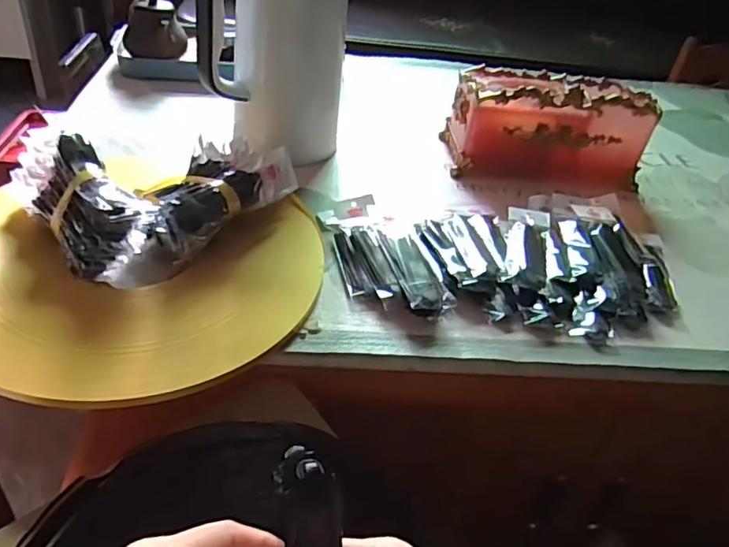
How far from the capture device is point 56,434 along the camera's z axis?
1002mm

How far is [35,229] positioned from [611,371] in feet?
1.96

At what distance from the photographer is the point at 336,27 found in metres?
0.73

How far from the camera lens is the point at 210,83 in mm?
701

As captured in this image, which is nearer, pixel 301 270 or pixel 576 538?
pixel 301 270

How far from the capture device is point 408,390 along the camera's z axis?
2.168 ft

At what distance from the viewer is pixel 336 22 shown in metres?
0.72

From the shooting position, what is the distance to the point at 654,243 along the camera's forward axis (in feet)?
2.37

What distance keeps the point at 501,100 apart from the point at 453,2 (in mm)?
1450

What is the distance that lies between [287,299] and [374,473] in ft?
0.79

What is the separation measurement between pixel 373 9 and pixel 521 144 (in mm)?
1540

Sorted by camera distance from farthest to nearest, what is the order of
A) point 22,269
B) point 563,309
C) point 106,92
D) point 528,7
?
1. point 528,7
2. point 106,92
3. point 563,309
4. point 22,269

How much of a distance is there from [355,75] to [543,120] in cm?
39.9

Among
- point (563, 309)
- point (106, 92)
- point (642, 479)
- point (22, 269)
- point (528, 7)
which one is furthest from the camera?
point (528, 7)

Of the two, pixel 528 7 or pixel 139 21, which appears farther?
pixel 528 7

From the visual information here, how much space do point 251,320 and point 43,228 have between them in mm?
256

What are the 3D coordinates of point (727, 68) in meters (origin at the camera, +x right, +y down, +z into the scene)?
(1.043, -0.590, 1.713)

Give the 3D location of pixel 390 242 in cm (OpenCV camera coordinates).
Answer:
(2.7, -3.3, 62.4)

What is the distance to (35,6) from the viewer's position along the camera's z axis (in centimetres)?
190.9

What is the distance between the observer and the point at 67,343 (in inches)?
19.18

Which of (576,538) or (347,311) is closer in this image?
(347,311)

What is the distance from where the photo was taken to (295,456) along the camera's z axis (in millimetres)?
301

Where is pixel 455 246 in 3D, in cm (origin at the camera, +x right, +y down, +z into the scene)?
(10.1, -3.0, 65.1)
